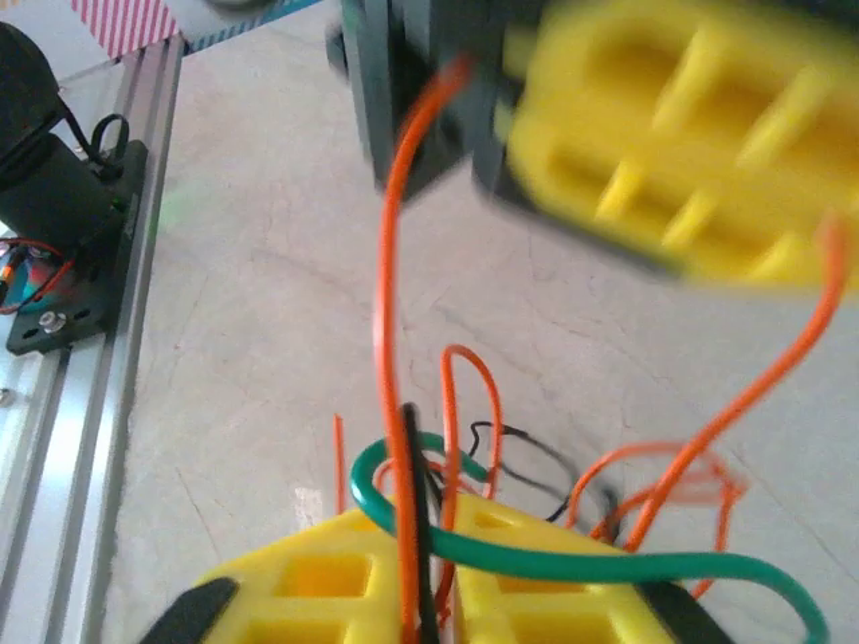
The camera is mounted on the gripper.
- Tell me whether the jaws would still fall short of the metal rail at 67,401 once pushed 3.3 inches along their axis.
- Yes.
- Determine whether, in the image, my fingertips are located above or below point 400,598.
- Above.
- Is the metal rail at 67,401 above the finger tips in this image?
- Yes.
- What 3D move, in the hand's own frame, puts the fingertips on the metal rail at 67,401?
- 7.8 inches left; 3.6 inches down; 6.7 inches forward.
